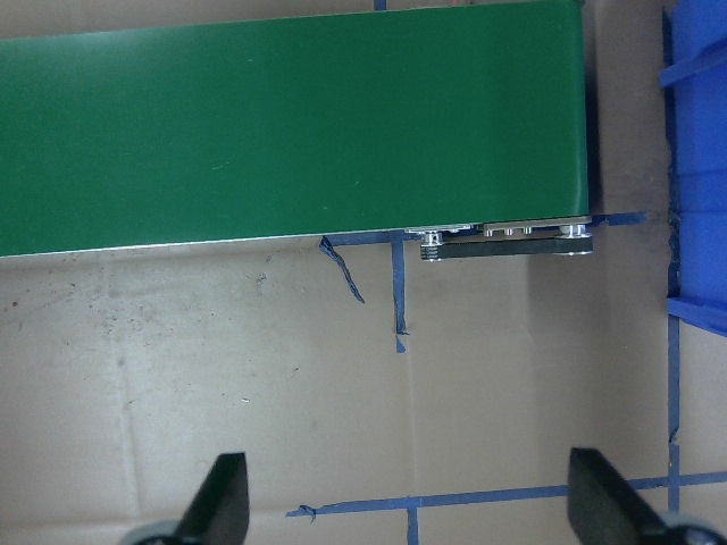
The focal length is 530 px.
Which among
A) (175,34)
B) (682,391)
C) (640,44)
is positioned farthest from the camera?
(682,391)

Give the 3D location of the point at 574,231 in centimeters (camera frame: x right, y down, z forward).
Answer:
(15.0, -3.0, 38.2)

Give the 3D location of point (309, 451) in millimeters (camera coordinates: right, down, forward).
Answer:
(-50, 160, 472)

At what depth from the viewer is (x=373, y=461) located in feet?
1.55

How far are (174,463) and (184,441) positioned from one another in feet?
0.08

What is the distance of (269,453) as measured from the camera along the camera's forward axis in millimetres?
471

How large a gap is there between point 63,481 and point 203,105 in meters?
0.36

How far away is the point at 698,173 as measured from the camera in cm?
41.6

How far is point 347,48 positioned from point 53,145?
21.8cm

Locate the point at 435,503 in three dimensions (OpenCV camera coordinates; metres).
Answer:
(0.063, 0.209, 0.478)

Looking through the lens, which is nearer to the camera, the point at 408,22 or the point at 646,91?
the point at 408,22

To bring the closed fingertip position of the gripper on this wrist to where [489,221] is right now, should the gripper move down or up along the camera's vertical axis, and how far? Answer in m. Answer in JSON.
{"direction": "up", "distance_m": 0.094}

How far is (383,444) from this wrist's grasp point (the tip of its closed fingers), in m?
0.33

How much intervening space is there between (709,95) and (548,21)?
0.14 metres

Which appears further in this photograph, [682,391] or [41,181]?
[682,391]

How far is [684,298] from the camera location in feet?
1.47

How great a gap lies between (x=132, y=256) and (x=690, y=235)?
0.47 metres

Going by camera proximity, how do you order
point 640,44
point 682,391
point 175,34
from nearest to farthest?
point 175,34
point 640,44
point 682,391

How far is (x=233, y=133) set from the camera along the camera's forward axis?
375mm

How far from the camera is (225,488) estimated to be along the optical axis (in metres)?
0.12

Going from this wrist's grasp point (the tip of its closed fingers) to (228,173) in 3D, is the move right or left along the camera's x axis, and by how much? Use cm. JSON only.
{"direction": "left", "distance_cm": 10.9}

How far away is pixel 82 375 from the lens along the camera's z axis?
461mm

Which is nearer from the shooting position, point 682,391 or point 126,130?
point 126,130

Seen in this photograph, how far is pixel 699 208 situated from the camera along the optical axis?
0.42m

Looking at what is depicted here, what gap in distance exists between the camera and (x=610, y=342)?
0.47 metres

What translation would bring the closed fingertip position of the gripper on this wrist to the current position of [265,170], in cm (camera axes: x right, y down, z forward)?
(-8.4, -13.0, 21.7)

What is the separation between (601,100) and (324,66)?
23.8cm
